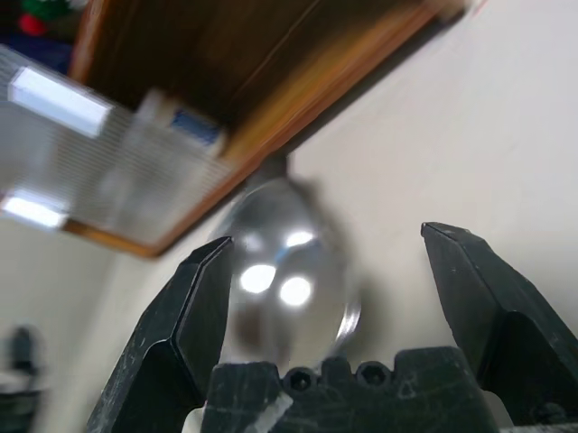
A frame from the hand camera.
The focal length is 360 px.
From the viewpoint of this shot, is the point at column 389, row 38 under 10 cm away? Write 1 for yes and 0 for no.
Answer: 0
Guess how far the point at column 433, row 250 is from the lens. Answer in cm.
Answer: 9.9 cm.
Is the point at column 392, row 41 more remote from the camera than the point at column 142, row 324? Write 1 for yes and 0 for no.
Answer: 1
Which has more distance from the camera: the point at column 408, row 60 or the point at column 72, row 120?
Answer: The point at column 72, row 120.
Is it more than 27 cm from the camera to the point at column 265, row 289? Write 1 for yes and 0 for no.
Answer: 0
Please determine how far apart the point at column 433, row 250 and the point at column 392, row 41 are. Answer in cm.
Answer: 14.6 cm.
